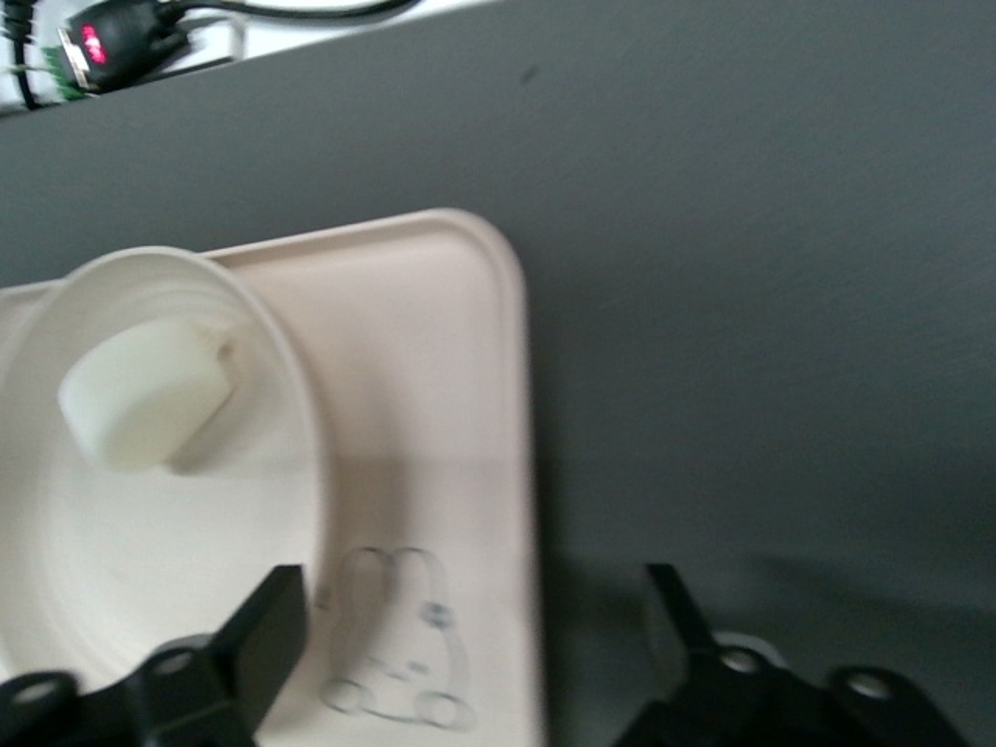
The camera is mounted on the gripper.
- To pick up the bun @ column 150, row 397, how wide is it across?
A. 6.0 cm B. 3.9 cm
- A
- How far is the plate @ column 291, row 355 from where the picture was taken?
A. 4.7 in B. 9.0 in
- B
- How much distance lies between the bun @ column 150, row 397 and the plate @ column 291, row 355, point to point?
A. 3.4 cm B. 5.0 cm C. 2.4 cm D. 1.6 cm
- B
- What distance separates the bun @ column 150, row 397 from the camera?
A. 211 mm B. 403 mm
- A
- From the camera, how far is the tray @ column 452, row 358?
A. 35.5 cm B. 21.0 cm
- B
